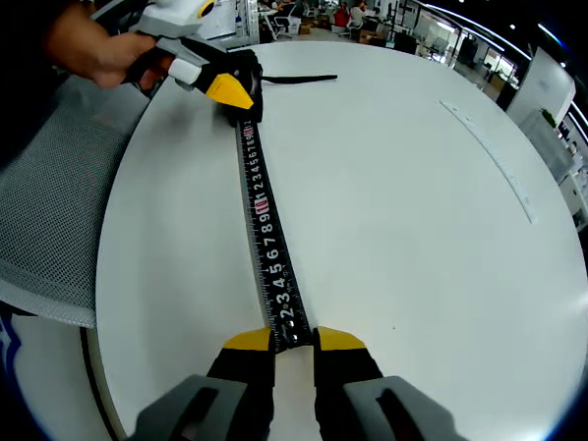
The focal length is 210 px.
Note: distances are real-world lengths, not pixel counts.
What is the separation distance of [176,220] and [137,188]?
86 millimetres

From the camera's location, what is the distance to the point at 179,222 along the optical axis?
16.2 centimetres

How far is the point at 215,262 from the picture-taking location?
5.70 inches

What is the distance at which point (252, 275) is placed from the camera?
5.53 inches

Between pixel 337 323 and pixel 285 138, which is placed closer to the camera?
pixel 337 323

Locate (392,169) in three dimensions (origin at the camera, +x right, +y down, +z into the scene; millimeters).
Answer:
(99, -53, 189)

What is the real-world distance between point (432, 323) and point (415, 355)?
28 mm

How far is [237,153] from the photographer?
19.9 cm

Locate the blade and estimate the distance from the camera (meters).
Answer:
(264,219), 0.149 meters

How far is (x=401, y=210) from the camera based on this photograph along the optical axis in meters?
0.17

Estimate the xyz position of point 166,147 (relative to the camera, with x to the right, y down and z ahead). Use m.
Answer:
(-0.159, -0.093, 0.214)

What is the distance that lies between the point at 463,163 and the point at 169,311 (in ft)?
1.19

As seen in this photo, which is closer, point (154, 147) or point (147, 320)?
point (147, 320)

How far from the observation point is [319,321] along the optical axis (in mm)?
125

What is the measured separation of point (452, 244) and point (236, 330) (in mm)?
194

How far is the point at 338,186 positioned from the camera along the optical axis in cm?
17.8

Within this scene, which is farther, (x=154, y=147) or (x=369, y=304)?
(x=154, y=147)

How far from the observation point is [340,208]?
16.6 centimetres
